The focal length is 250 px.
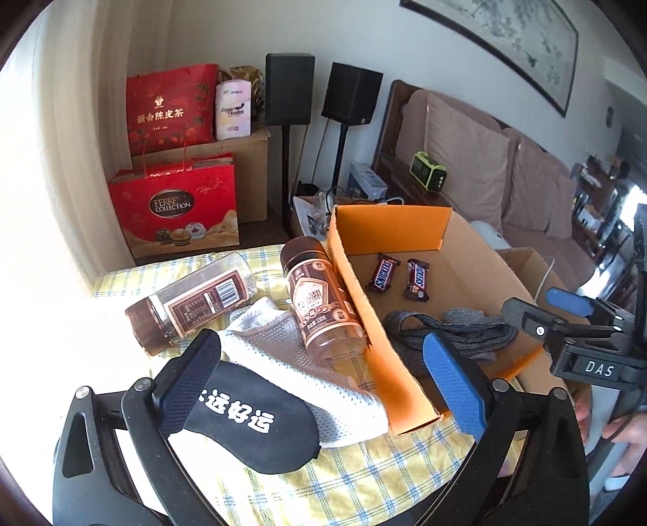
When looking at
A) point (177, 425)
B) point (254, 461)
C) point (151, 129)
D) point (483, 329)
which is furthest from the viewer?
point (151, 129)

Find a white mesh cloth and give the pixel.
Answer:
(307,372)

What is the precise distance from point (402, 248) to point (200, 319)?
34.7 centimetres

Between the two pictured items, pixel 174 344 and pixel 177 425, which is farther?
pixel 174 344

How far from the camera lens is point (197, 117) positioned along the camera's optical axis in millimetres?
467

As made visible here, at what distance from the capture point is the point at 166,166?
1.554ft

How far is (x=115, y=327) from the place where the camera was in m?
0.247

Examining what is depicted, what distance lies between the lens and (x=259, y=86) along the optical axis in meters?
0.626

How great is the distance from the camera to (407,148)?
91.6 cm

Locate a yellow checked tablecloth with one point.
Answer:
[364,478]

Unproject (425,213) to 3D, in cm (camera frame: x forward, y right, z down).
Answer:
(40.0, 17.9, -8.1)

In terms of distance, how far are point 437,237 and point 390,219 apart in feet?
0.406

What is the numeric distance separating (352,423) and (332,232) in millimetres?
234

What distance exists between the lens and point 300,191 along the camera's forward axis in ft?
3.288

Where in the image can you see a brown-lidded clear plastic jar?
(320,304)

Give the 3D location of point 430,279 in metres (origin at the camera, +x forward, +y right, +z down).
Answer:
(0.397, 0.186, 0.032)

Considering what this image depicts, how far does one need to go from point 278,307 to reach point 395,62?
41.92 inches

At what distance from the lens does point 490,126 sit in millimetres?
865

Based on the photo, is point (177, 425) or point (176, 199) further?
point (176, 199)

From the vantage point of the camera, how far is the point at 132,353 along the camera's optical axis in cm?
23.0
